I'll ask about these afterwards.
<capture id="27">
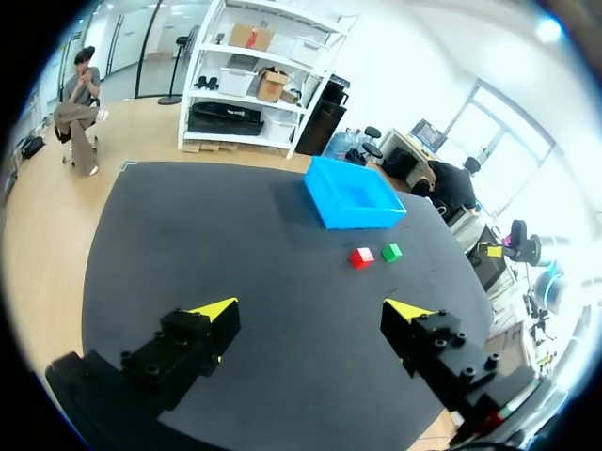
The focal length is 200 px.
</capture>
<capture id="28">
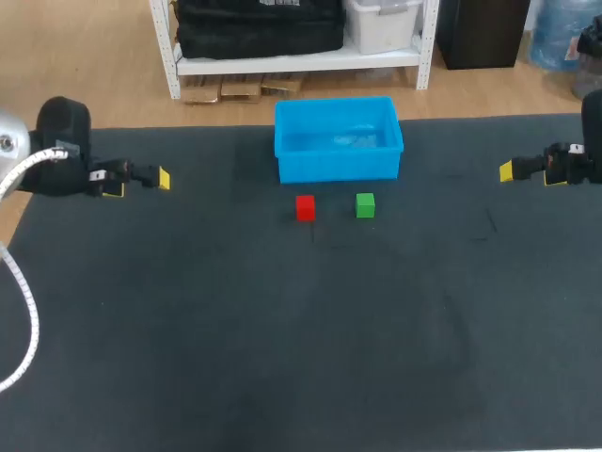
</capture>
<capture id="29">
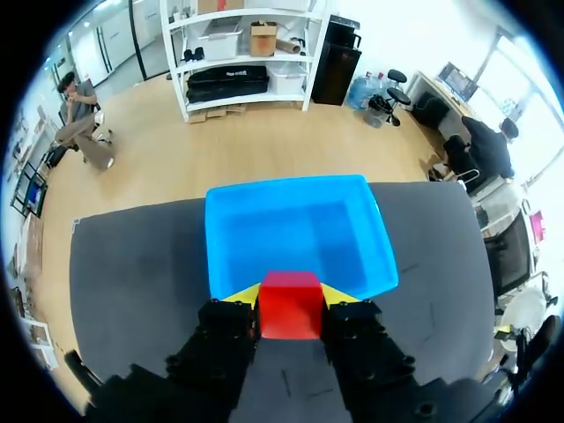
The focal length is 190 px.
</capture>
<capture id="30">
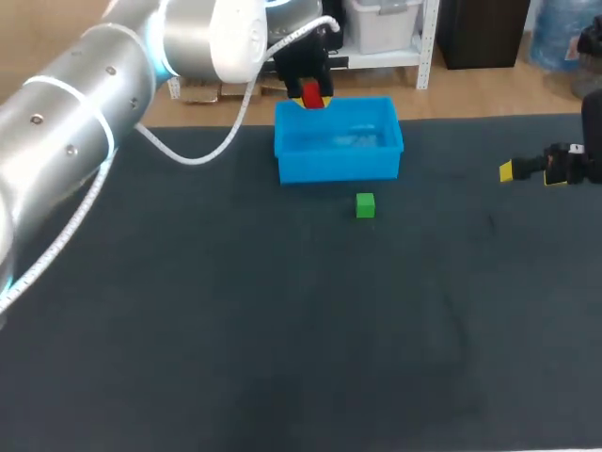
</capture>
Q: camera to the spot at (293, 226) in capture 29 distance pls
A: 0.29 m
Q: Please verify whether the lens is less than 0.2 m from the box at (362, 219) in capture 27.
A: No
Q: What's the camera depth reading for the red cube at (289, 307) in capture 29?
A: 0.09 m
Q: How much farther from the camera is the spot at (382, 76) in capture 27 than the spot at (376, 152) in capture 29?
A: 0.33 m
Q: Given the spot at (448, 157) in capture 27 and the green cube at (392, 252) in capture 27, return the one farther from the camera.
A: The spot at (448, 157) in capture 27
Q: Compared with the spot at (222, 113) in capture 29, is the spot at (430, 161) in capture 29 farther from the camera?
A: Yes
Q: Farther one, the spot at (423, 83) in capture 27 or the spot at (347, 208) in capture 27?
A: The spot at (423, 83) in capture 27
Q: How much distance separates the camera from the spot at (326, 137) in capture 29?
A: 1.40 m
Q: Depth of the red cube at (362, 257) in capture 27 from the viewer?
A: 0.36 m
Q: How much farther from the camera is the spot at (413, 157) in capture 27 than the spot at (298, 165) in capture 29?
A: 1.49 m
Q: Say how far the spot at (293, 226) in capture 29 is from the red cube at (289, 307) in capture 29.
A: 0.20 m
